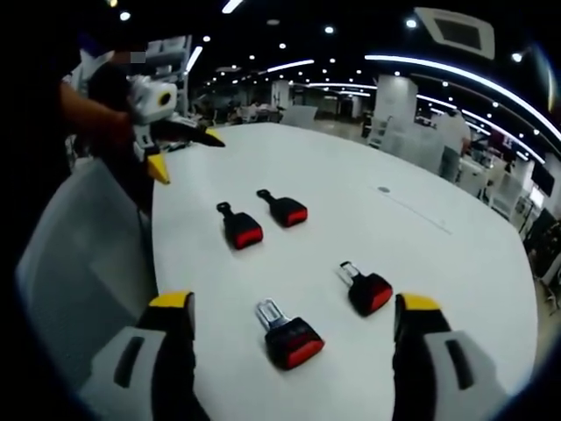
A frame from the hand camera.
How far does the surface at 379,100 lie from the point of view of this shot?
4.108 meters

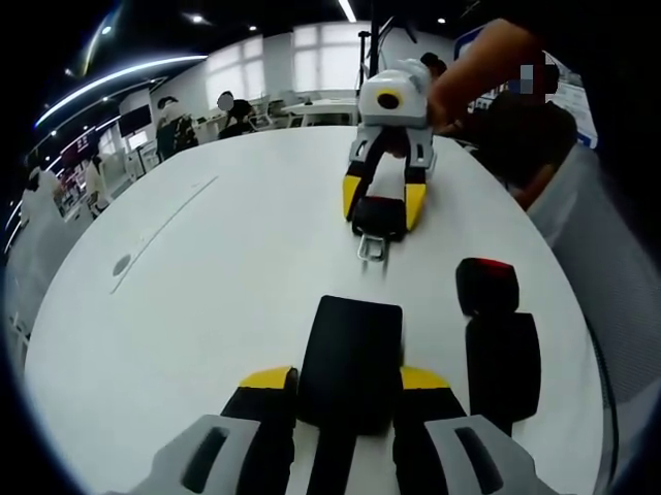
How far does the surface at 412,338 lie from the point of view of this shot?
0.138 meters

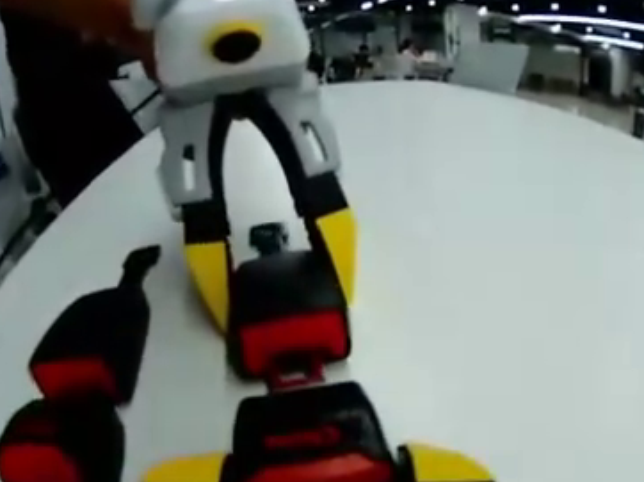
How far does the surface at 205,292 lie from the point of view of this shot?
0.178 meters

